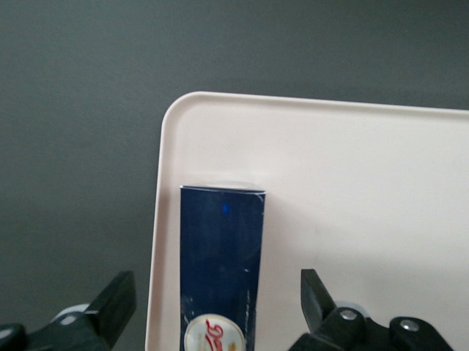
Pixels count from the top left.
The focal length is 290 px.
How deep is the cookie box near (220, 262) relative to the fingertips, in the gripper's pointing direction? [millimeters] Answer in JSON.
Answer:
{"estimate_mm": 36}
